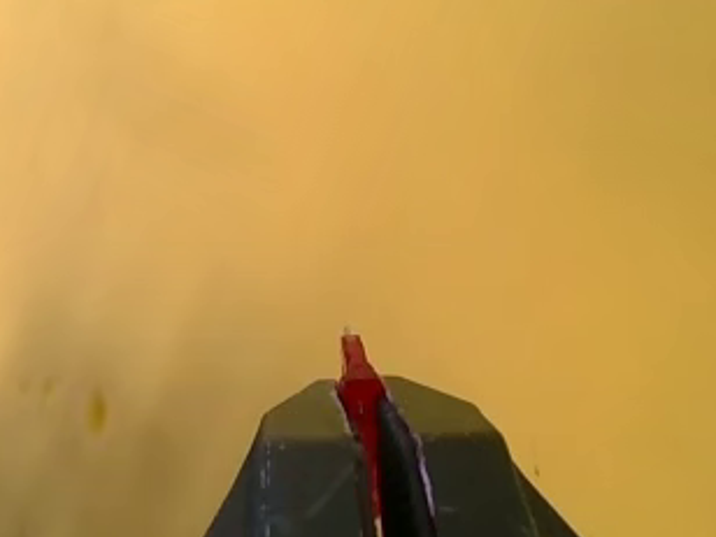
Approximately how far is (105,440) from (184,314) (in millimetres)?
51

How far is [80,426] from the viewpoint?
0.270 metres

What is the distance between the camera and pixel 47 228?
1.037 ft

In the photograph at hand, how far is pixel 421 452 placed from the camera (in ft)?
0.249

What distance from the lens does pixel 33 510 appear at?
0.284 metres

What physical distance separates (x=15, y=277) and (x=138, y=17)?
4.28 inches

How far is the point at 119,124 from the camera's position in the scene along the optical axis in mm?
289

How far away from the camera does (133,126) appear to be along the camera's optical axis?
28.1 cm

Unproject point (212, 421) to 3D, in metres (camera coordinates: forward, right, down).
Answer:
(0.220, -0.036, 0.038)

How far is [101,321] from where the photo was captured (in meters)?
0.273

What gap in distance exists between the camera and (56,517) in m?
0.271

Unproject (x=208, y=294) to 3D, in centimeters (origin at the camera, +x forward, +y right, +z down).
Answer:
(23.2, -3.9, 0.7)

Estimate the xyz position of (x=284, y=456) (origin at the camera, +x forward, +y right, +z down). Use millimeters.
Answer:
(74, -6, 16)

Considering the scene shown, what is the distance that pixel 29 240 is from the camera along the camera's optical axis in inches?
12.87
